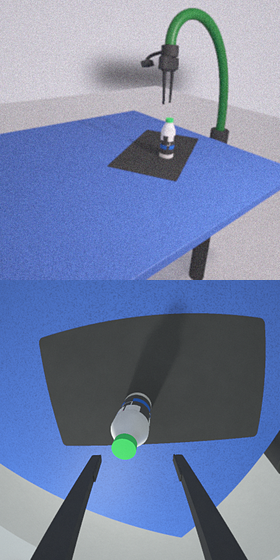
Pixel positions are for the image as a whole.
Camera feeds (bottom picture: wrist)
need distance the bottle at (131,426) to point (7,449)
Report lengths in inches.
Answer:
I get 18.4 in.
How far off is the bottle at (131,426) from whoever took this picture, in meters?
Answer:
It's roughly 0.229 m from the lens.
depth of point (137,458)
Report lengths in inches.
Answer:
About 15.9 in.
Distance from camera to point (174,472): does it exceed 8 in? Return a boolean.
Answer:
True
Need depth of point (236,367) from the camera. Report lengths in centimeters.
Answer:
Close to 29.9 cm.
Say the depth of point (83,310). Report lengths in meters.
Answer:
Looks like 0.282 m.
